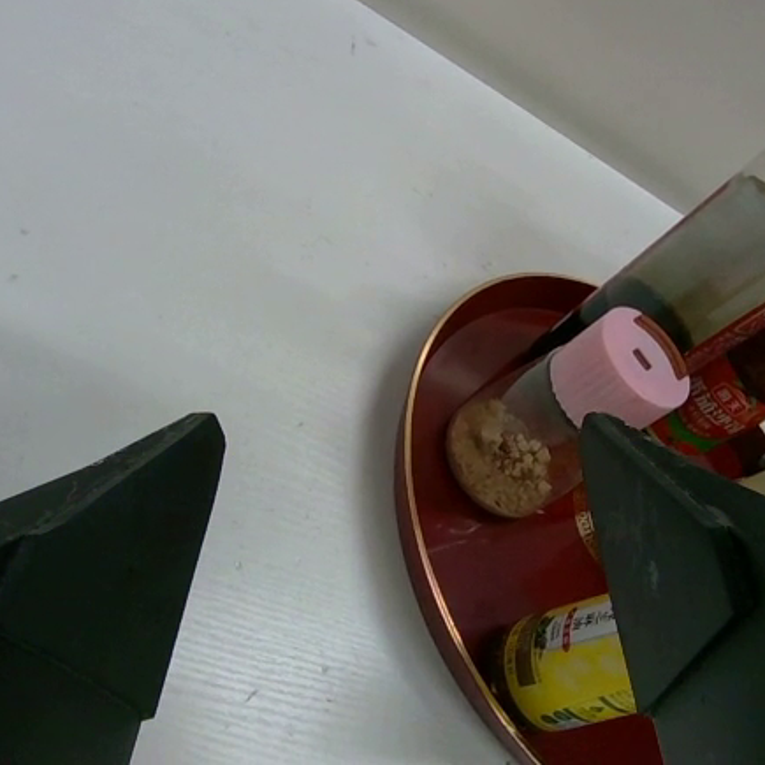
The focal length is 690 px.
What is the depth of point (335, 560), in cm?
28.1
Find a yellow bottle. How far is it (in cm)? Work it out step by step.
Pixel: (565, 669)
Edge pixels: (544, 614), (573, 728)
Size in pixels = sqrt((573 - 544)^2 + (728 - 614)^2) = 118 px
Actual size ≈ 4.3 cm
Depth = focal length * actual size / size in pixels = 690 * 4.3 / 118 = 25.1 cm
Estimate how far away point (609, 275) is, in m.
0.508
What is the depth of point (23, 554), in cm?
7.7
